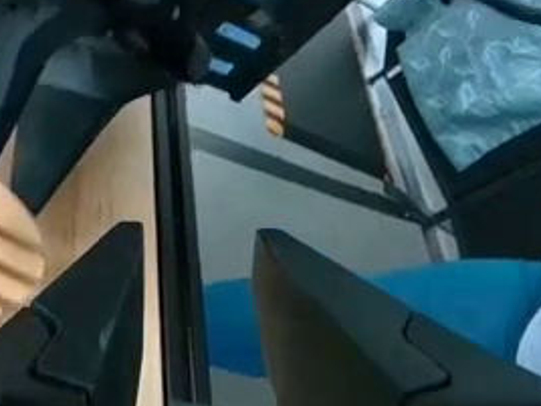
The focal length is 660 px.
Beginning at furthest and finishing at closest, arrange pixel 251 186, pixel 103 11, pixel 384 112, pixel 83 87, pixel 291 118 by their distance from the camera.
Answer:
pixel 384 112 → pixel 291 118 → pixel 251 186 → pixel 83 87 → pixel 103 11

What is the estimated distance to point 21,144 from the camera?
0.814 feet

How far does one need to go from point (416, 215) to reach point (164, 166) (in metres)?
1.93

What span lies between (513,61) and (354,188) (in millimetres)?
597

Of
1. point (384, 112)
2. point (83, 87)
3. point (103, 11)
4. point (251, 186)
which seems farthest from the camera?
point (384, 112)

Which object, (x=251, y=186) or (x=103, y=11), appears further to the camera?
(x=251, y=186)

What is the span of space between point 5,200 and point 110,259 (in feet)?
0.55

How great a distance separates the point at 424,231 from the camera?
7.076ft

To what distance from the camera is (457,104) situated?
7.162ft

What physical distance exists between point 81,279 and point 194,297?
199 mm

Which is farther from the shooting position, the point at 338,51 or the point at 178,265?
the point at 338,51

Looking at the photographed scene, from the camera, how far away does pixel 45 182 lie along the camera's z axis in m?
0.25

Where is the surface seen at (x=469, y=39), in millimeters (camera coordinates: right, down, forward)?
(610, -519, 2179)

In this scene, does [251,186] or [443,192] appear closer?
[251,186]

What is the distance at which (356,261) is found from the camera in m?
1.85

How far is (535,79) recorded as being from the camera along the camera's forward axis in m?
2.01

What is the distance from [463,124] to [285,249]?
7.089 feet

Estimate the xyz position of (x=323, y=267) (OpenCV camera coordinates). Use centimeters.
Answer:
(0.6, 0.8, 9.1)

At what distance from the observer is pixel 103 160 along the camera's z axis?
279mm

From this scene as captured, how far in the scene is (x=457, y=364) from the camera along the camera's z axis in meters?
0.07

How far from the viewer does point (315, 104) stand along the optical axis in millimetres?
2126

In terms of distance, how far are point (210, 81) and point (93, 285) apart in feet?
1.92

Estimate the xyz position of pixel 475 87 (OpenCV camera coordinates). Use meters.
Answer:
(0.612, -0.358, 2.143)
